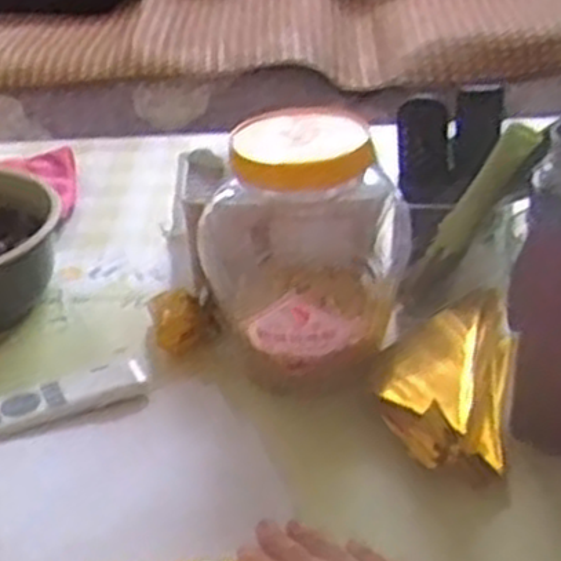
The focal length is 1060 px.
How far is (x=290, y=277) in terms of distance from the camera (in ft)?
2.73

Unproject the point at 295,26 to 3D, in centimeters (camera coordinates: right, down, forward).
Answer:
(2.4, -41.9, 178.1)

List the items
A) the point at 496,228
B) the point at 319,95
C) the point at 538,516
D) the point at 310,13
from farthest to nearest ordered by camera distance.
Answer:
the point at 310,13 → the point at 319,95 → the point at 496,228 → the point at 538,516

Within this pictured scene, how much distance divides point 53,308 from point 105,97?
0.80 m

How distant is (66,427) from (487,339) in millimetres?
327

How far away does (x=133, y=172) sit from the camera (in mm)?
1156

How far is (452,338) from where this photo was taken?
31.98 inches

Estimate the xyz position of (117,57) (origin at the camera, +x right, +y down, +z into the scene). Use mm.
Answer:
(-255, -349, 1660)

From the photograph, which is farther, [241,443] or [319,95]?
[319,95]

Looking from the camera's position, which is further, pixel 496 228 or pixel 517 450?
pixel 496 228

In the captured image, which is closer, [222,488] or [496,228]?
[222,488]

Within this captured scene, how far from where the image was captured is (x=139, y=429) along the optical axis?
0.76m

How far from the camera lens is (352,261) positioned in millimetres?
814

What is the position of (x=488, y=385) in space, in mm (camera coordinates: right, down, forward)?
(156, 79, 804)

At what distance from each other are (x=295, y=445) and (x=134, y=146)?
0.61 m

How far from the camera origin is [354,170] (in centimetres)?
71.4

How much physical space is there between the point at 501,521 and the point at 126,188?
0.61 m

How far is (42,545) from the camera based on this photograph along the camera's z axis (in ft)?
2.17

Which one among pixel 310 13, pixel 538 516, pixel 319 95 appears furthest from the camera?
pixel 310 13

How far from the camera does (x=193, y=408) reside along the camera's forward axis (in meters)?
0.77

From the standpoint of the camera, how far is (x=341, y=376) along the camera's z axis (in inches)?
30.50

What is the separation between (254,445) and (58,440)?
0.467 ft

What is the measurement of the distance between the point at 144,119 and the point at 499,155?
92.9cm
